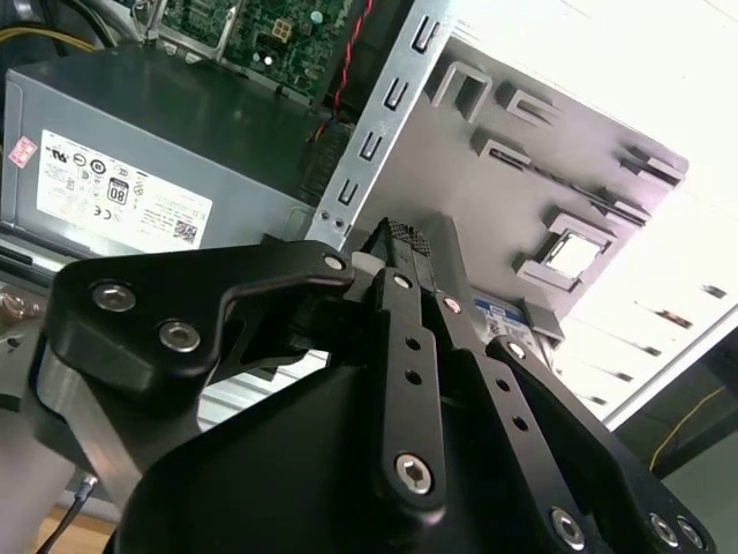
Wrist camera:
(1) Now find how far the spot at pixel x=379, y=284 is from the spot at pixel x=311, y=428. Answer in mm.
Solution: ~51 mm.
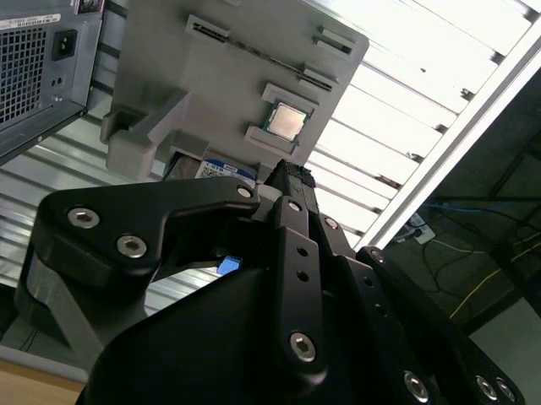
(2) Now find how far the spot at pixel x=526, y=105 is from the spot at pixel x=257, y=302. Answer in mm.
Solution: ~1418 mm.
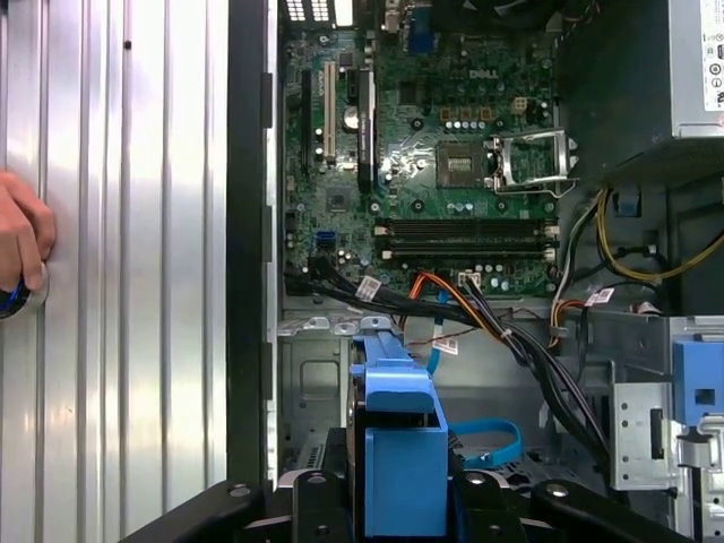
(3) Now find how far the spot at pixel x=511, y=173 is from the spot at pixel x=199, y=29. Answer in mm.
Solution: ~329 mm.
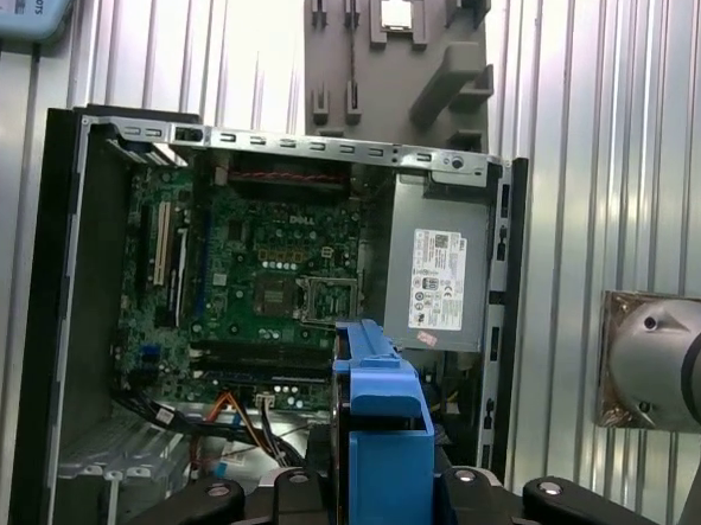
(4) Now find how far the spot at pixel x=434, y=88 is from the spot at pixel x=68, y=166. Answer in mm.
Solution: ~317 mm.
